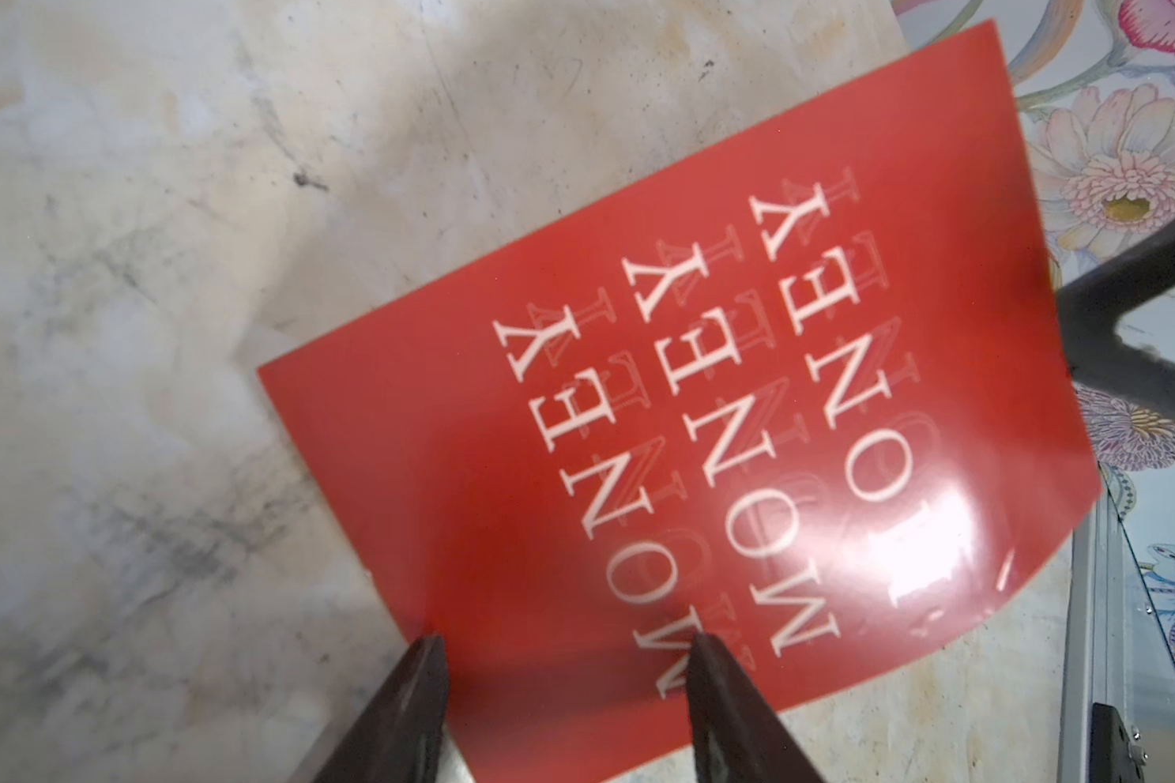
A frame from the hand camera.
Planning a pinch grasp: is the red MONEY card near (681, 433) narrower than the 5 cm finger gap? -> No.
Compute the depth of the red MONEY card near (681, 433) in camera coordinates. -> About 9.5 cm.
